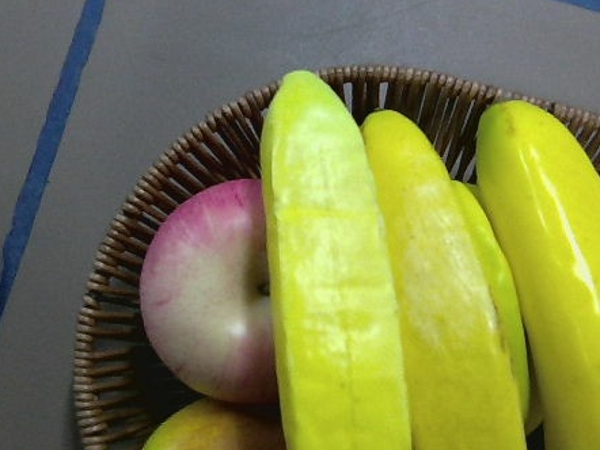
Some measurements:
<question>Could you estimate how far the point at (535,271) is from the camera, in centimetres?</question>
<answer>20.1</answer>
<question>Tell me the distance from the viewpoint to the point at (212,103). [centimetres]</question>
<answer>29.4</answer>
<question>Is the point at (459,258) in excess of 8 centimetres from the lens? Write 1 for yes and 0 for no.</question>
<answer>1</answer>
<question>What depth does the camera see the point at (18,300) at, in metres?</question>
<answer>0.276</answer>
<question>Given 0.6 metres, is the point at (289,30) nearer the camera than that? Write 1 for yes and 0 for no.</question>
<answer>1</answer>
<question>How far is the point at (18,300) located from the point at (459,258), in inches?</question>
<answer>7.7</answer>
